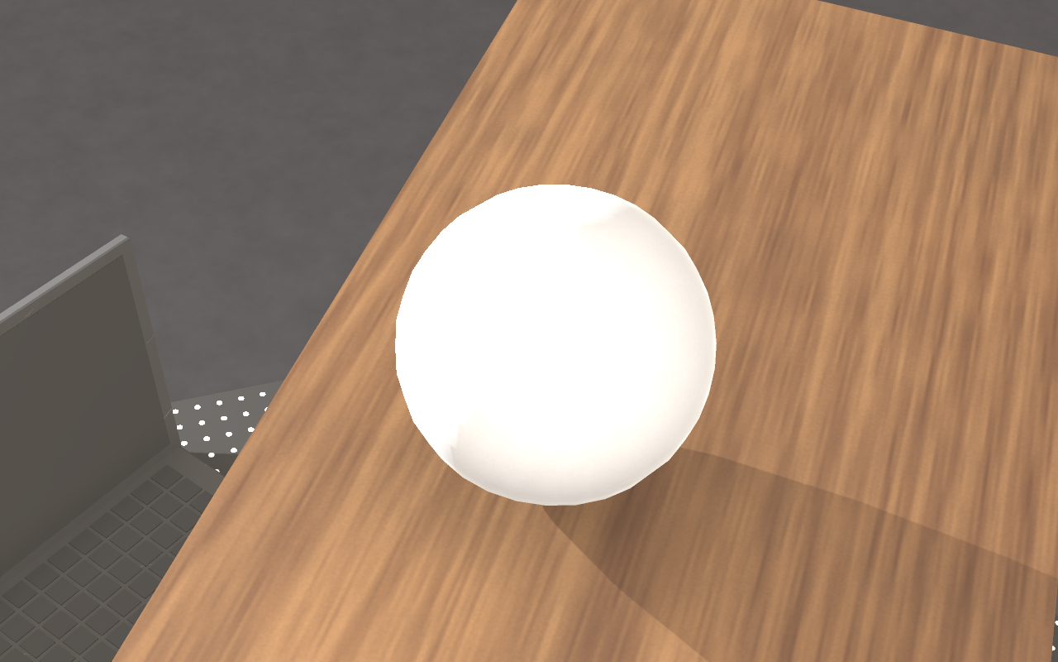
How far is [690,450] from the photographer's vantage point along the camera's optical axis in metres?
0.358

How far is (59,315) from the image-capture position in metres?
1.008

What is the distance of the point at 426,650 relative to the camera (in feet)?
1.029

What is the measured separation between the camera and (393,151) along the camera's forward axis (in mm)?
2805

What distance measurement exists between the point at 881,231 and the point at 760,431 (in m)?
0.085

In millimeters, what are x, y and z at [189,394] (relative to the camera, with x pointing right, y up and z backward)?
(-502, -94, -2347)

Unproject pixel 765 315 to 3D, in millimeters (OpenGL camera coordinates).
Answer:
(59, 4, -392)

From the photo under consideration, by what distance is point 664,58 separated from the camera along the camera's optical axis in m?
0.470

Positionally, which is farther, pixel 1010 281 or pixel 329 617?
pixel 1010 281

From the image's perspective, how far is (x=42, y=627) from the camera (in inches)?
40.52

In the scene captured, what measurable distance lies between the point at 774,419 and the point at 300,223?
7.633 feet

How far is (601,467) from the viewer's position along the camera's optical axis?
309mm

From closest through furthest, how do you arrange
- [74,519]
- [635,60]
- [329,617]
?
[329,617], [635,60], [74,519]

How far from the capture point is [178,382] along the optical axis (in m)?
2.362

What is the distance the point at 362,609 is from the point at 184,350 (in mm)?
2148

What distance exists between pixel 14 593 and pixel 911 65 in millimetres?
770

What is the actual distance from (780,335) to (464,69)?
8.755 feet

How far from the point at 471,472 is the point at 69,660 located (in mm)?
771

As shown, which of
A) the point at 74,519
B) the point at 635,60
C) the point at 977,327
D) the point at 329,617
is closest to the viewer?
the point at 329,617

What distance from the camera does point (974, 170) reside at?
44.2cm

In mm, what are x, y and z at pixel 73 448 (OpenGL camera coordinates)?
(-304, -78, -1060)

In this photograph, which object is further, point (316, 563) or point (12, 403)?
point (12, 403)
